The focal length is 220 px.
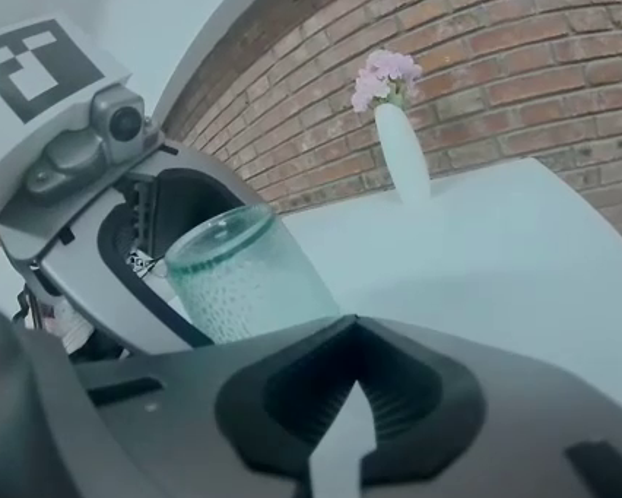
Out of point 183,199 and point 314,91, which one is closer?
point 183,199

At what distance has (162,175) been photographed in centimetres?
11.3

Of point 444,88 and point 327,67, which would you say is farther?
point 327,67

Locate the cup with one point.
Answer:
(244,275)

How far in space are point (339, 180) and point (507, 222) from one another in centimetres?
48.6

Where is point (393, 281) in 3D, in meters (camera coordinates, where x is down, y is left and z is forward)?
(0.040, -0.095, 0.248)

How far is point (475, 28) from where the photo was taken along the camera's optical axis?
22.4cm

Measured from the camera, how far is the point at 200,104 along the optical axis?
81.7 centimetres

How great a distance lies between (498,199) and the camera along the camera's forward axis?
25.5 cm

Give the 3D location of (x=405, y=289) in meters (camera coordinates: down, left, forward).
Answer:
(0.047, -0.100, 0.226)

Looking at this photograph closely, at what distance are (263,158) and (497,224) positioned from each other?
746 mm

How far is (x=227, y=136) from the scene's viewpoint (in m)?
0.820

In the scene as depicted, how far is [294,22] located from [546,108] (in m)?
0.675

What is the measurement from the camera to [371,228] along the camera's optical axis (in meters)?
0.404

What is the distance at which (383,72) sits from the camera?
28.8cm

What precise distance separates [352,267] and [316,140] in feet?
1.462

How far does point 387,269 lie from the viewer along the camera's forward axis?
0.275 meters

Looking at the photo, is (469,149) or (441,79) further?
(469,149)
